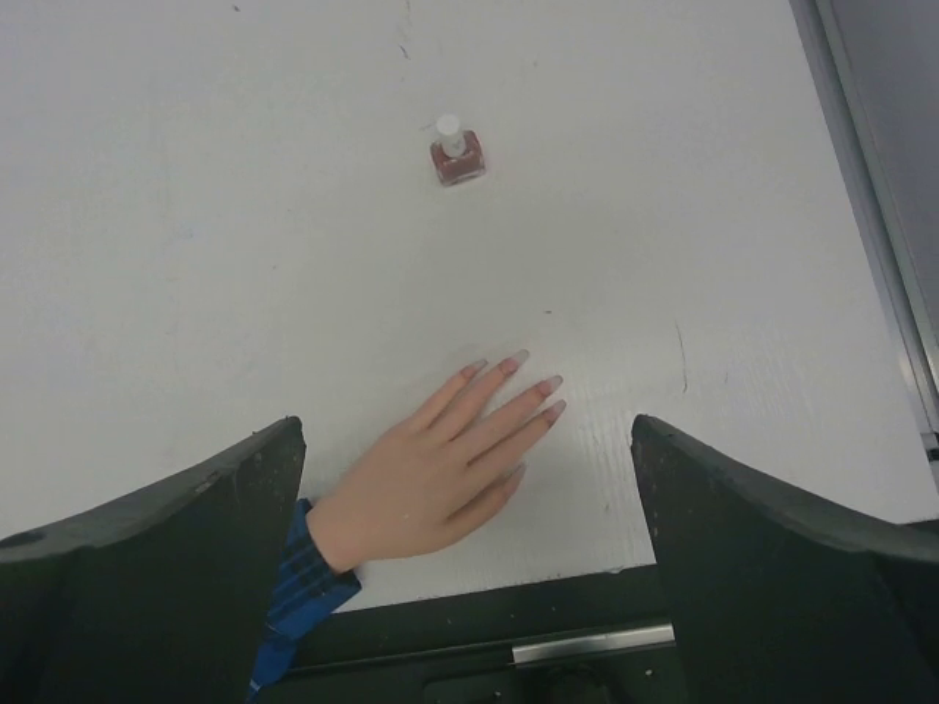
What side-to-side motion aligns the claw with the smooth white cylindrical cap at x=448, y=123?
left 1.4 cm
remaining end effector advance to the small bottle at x=458, y=150?
about 27.9 cm
Relative to my fingertips, how far to the side is the small bottle at x=458, y=150?
left 0.8 cm
In the direction the gripper is pointing, how far off is the smooth white cylindrical cap at x=448, y=123?
about 27.8 cm
